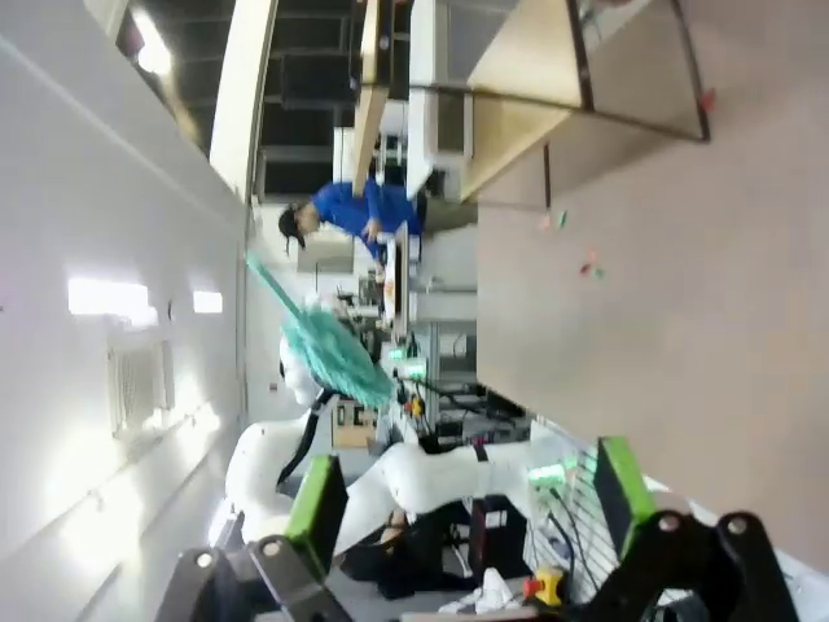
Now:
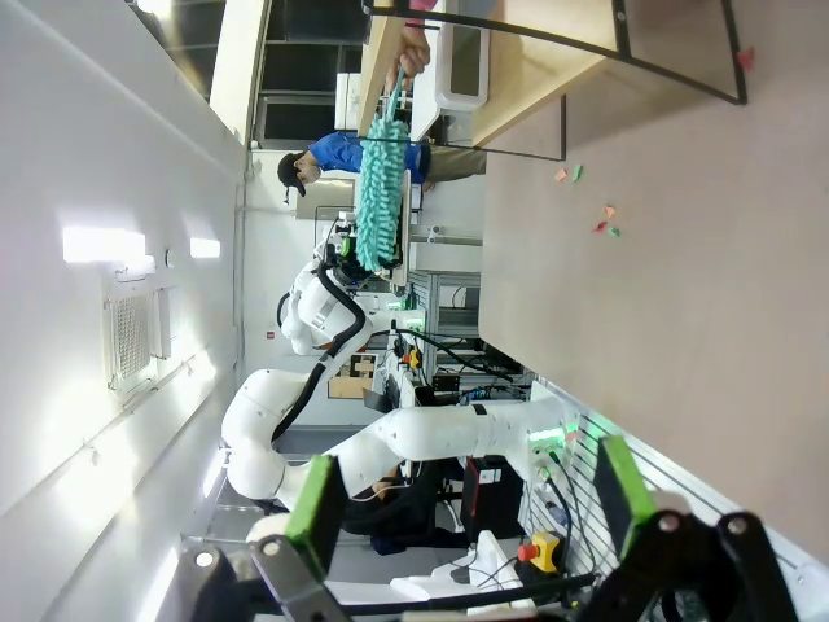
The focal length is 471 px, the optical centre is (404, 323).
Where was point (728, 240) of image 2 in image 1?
[699, 272]
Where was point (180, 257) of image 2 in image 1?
[183, 311]
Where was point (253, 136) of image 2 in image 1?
[253, 192]
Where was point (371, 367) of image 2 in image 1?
[374, 416]
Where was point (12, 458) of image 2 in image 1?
[18, 502]
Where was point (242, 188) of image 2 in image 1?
[244, 243]
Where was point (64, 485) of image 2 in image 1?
[70, 530]
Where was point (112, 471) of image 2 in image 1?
[117, 520]
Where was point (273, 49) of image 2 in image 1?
[271, 107]
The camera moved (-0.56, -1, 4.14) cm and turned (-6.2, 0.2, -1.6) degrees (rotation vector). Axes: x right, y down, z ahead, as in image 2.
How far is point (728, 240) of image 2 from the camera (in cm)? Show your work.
Same point in image 1: (699, 272)
Lens distortion: too large to triangulate
Depth ≈ 38.0 cm
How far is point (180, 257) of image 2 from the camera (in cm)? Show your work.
Same point in image 1: (183, 311)
Lens distortion: too large to triangulate
Depth ≈ 392.3 cm
